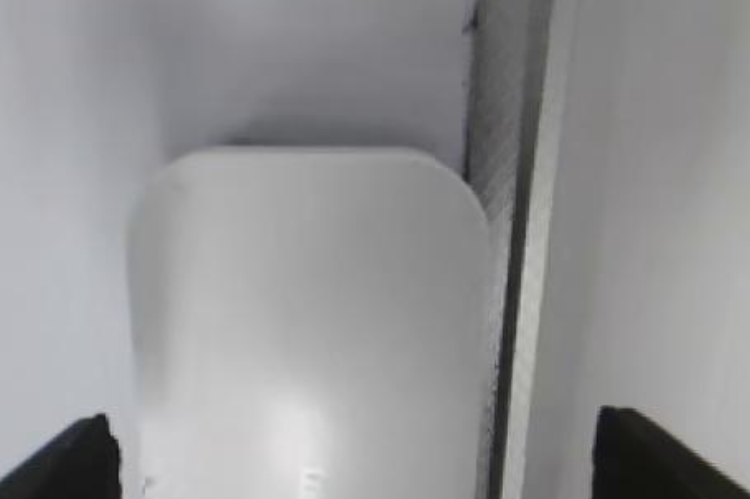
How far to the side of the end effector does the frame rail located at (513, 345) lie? Right: 1.4 in
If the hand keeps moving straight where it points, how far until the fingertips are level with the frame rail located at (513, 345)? Roughly 2.0 in
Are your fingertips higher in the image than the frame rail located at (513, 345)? No
